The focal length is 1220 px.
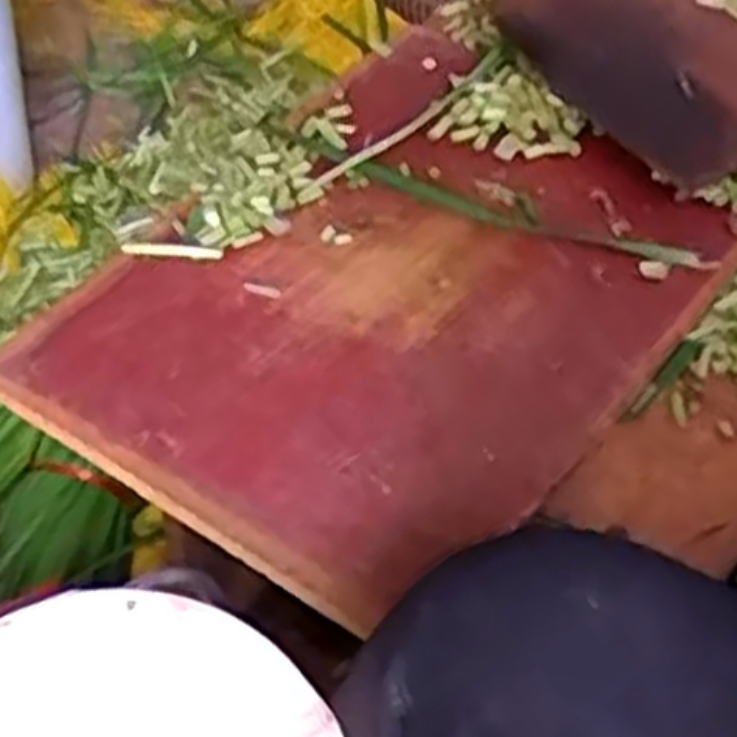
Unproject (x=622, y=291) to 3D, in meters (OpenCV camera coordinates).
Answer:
(0.123, -0.037, 0.612)

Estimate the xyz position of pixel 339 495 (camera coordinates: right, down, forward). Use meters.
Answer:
(-0.012, 0.055, 0.524)

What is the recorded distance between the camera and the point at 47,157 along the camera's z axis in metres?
1.070

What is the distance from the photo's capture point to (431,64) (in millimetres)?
728

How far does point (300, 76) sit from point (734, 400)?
657mm

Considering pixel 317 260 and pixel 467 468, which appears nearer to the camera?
pixel 467 468

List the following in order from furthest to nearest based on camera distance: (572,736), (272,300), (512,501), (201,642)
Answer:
(272,300) > (512,501) > (201,642) > (572,736)

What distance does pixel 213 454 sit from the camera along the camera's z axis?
535 mm

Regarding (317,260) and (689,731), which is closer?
(689,731)

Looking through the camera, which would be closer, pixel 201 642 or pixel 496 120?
pixel 201 642

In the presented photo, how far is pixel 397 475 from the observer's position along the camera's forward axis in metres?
0.534

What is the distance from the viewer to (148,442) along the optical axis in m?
0.534

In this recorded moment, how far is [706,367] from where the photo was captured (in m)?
0.596

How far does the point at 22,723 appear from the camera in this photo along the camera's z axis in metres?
0.420

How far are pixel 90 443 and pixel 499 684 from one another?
27.7cm

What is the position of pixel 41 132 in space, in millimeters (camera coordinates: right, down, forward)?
(-291, -209, 1084)

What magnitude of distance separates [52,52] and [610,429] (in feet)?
2.543

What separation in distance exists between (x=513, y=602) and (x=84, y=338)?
12.51 inches

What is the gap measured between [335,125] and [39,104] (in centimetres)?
51.8

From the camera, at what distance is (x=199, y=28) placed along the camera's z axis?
1189mm

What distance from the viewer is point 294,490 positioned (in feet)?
1.719

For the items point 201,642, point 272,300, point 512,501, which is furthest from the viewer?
point 272,300

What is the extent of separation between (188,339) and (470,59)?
0.902ft
